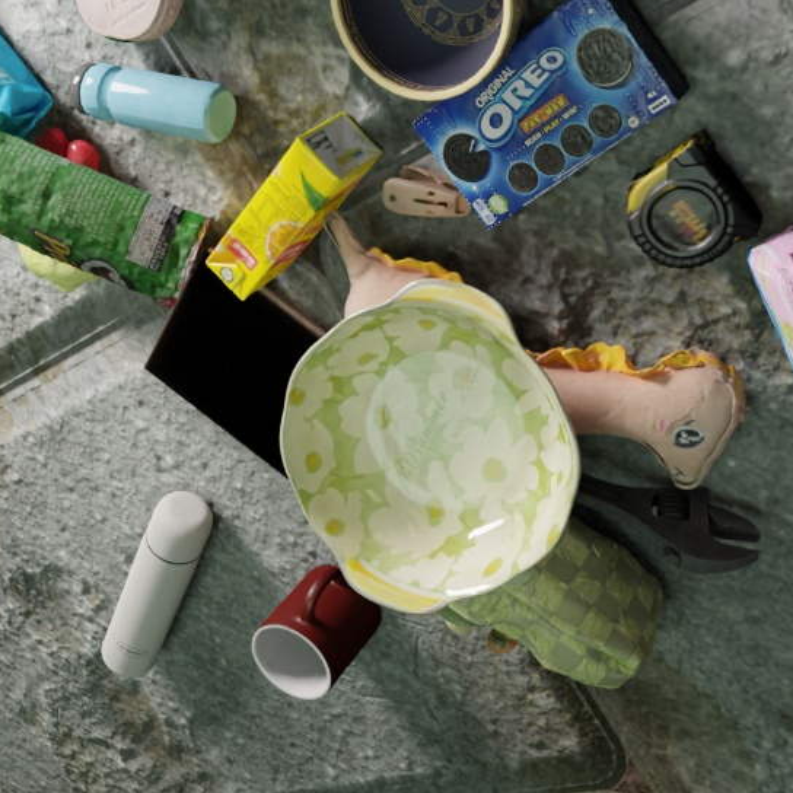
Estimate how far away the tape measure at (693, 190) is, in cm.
75.5
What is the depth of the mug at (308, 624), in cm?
106.0
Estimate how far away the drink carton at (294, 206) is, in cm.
89.3
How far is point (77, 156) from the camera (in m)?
1.00
